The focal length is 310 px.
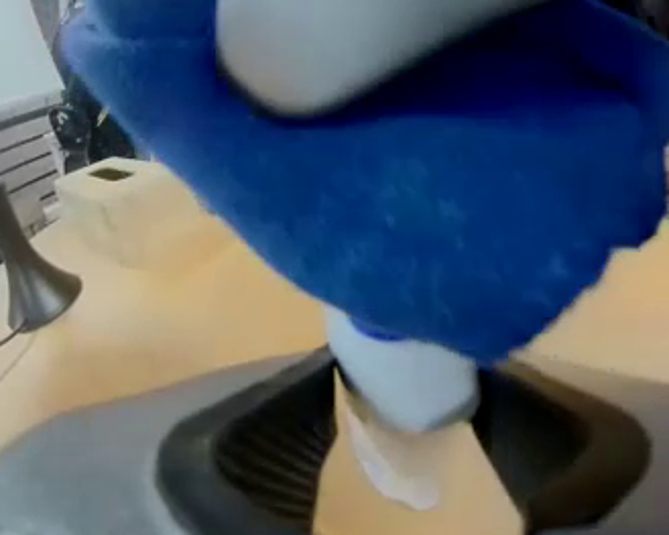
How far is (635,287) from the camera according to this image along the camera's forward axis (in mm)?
212

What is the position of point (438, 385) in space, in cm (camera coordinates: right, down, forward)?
(2.2, 2.7, 6.5)

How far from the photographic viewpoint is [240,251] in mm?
349

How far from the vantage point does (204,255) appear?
1.143ft

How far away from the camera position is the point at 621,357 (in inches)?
6.65

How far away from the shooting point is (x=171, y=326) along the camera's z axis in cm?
26.3

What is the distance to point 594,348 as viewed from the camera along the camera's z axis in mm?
182

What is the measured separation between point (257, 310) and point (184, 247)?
0.160 meters

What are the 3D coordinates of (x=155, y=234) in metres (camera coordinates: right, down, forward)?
(-0.214, -0.031, 0.352)

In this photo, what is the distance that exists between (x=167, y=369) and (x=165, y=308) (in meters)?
0.073

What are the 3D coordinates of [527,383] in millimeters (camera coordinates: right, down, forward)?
(35, 24, 52)

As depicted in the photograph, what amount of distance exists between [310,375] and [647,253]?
39.1 centimetres

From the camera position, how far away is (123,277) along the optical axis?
12.73 inches

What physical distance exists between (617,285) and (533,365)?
0.272m

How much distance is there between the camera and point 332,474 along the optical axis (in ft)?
0.525

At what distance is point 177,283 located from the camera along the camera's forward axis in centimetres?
30.9

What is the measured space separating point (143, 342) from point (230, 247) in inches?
5.70
